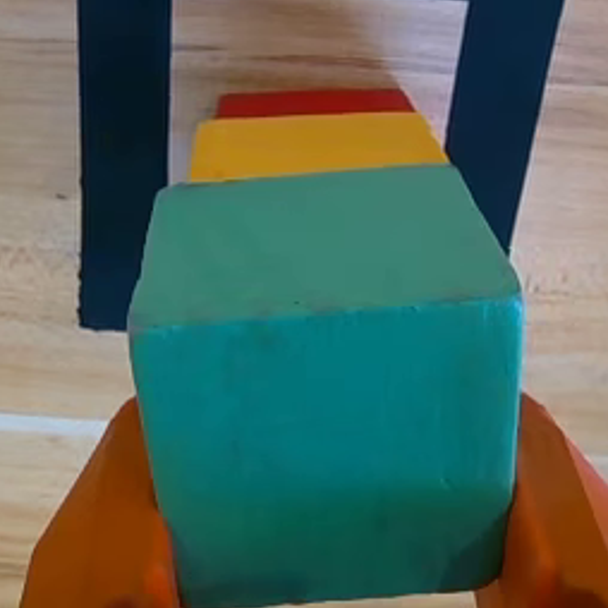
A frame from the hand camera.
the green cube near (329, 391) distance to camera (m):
0.100
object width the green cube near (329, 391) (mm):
40
